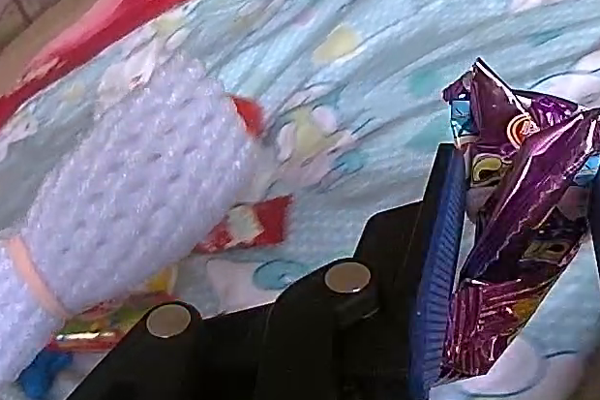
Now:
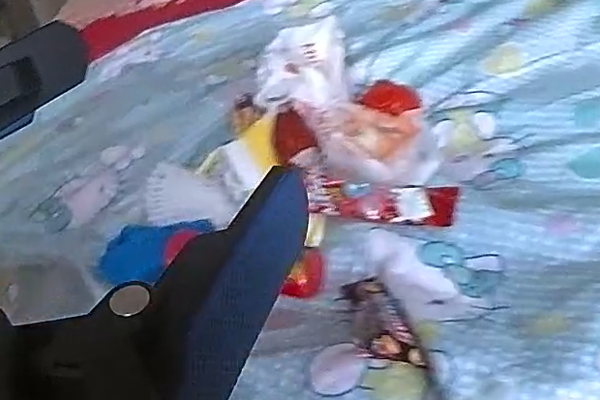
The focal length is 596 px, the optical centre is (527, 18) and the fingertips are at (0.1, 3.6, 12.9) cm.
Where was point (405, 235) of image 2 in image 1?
[241, 261]
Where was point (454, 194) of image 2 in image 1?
[285, 203]
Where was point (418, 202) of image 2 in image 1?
[247, 221]
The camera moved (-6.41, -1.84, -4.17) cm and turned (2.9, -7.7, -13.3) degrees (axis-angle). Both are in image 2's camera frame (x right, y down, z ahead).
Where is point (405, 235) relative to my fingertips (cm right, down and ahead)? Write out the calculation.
Same point in image 1: (241, 261)
Lens distortion: too large to triangulate
Estimated depth ≈ 30.3 cm
Right of the camera ≈ -6.6 cm
Down from the camera ≈ 11.8 cm
Offset = (right, down, depth) − fingertips = (-6.6, 11.8, 30.3) − (0.1, 3.6, 12.9) = (-6.7, 8.2, 17.4) cm
Between the fingers? no
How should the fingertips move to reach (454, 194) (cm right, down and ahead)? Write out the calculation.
Same point in image 1: (285, 203)
Lens distortion: too large to triangulate
Estimated depth ≈ 32.7 cm
Right of the camera ≈ -4.2 cm
Down from the camera ≈ 10.0 cm
Offset = (right, down, depth) − fingertips = (-4.2, 10.0, 32.7) − (0.1, 3.6, 12.9) = (-4.3, 6.4, 19.8) cm
Between the fingers? no
